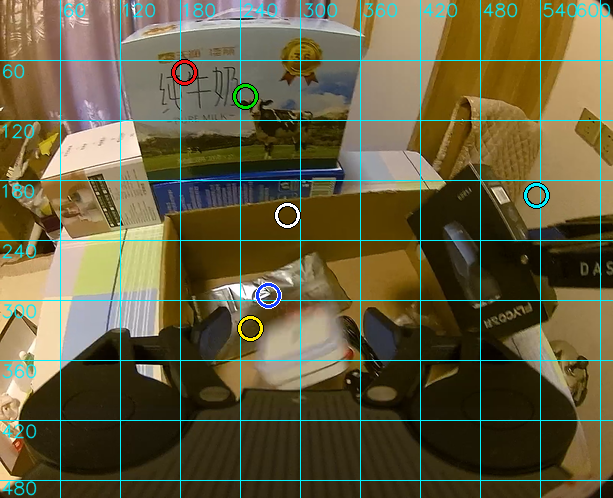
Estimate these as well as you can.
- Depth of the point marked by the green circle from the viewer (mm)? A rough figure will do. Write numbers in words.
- two hundred ninety-five millimetres
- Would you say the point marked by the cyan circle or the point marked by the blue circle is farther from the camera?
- the point marked by the cyan circle
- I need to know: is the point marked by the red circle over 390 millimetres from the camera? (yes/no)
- no
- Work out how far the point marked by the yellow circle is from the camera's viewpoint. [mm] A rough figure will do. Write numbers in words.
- three hundred seven millimetres
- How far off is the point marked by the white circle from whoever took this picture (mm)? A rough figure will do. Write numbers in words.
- three hundred thirteen millimetres
